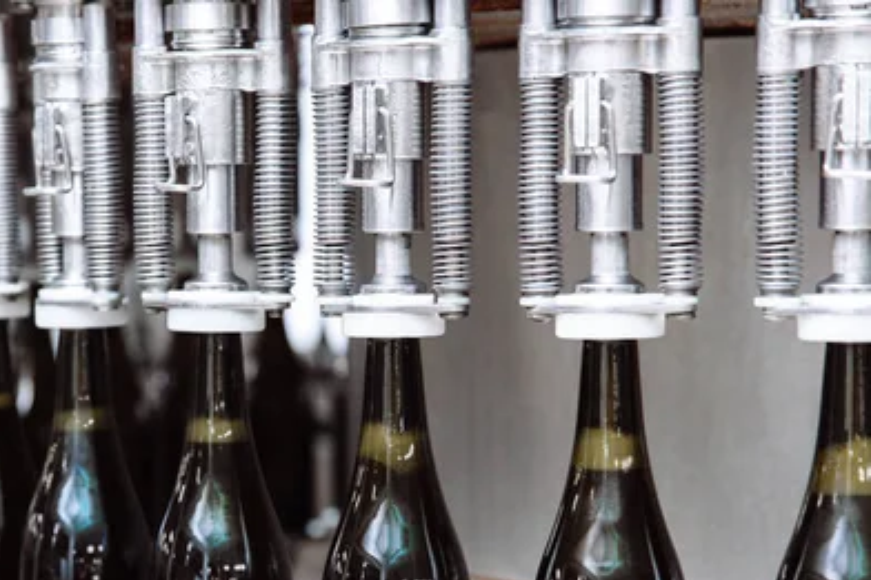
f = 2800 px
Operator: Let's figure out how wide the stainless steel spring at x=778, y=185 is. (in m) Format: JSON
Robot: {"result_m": 0.02}
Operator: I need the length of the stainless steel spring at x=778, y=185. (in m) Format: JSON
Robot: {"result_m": 0.12}
